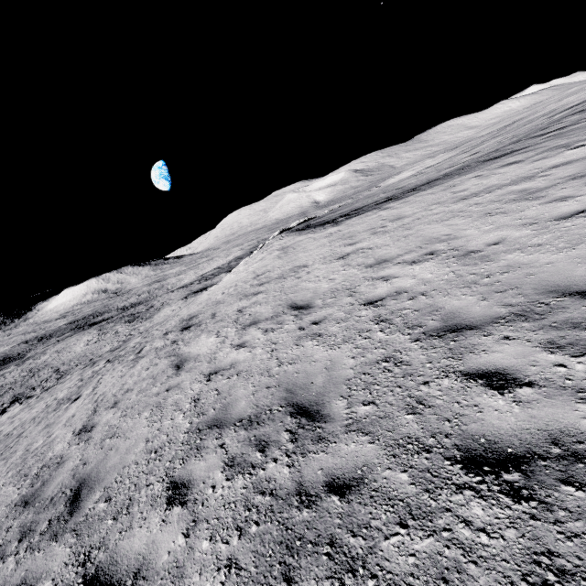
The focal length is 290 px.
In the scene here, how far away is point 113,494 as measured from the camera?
4438 millimetres

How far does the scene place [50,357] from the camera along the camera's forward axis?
5075 centimetres

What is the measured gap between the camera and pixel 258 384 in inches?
217

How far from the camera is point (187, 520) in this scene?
3.32 meters

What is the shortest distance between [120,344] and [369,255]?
110ft

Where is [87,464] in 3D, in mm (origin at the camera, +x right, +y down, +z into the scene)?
(-4042, 3376, 5762)

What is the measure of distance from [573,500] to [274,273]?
1185 centimetres

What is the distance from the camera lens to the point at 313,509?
279 centimetres

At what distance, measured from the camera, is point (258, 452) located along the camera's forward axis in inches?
150

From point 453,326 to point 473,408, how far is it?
161 centimetres

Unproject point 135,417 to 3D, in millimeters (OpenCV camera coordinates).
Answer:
(-3618, 2879, 6750)

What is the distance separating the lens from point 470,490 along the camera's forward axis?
7.73 ft

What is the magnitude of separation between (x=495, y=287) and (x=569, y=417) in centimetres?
272

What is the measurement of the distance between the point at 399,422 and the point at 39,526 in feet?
18.8

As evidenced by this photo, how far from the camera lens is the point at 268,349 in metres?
6.75

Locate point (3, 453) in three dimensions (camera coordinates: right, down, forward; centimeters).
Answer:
(-963, 534, 973)

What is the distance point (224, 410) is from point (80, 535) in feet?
7.78

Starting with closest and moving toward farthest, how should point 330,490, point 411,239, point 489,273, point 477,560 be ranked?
point 477,560 < point 330,490 < point 489,273 < point 411,239

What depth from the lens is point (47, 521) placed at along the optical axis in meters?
4.58

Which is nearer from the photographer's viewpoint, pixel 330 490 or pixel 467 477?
pixel 467 477

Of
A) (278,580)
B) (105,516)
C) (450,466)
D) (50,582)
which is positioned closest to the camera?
(278,580)

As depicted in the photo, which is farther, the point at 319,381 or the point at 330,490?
the point at 319,381

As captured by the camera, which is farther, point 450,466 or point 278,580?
point 450,466
